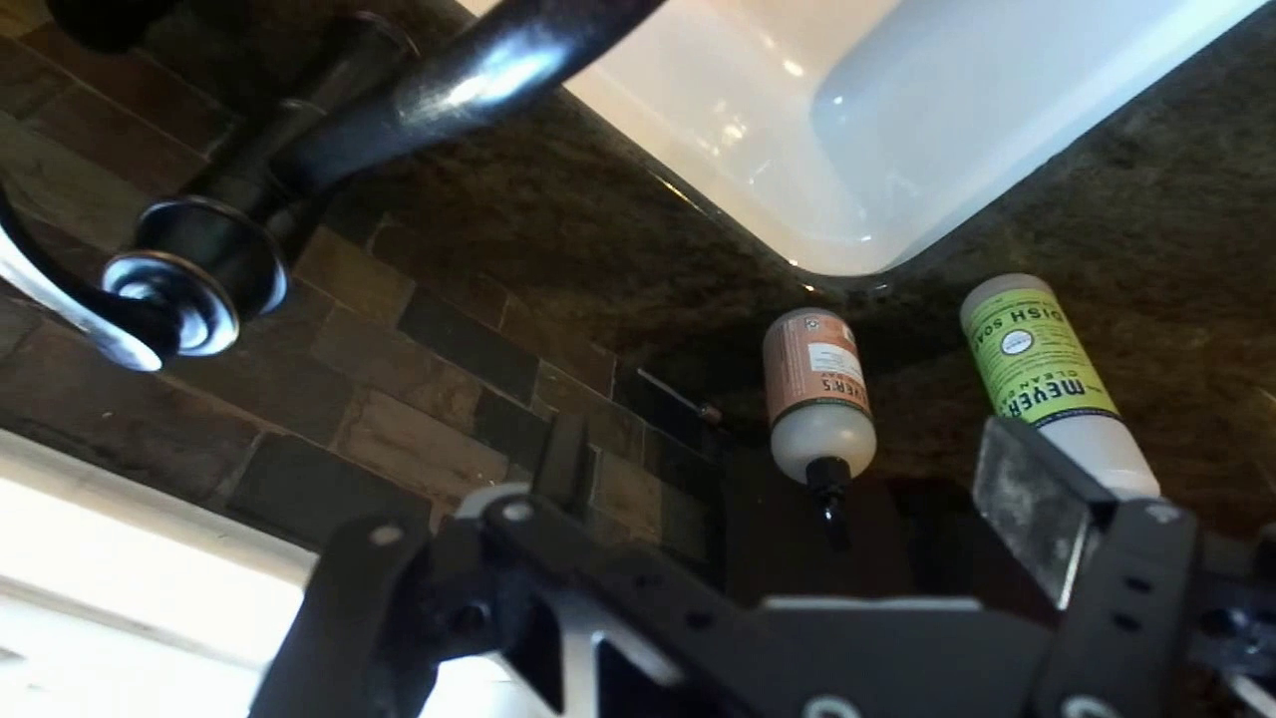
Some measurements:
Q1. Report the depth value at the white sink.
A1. 0.580 meters

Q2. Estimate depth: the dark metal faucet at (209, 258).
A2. 0.262 meters

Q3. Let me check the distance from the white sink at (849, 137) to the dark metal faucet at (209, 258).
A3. 0.472 meters

